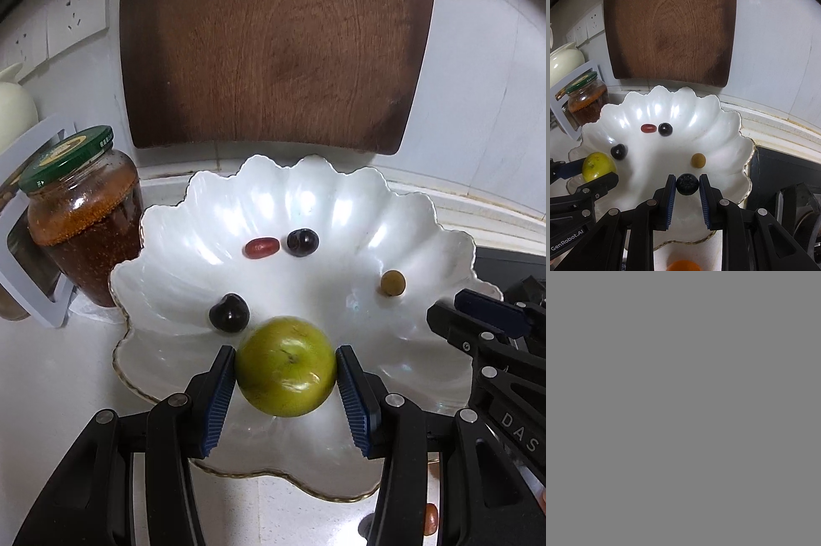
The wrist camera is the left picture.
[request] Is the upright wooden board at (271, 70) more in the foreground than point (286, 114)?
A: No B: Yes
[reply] B
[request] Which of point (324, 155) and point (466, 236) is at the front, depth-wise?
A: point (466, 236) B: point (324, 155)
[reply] A
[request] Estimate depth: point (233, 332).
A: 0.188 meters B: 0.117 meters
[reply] A
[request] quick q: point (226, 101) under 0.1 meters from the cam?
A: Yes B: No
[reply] B
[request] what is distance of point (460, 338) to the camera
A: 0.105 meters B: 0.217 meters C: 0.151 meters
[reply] A
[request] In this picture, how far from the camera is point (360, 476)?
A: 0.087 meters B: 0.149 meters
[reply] A
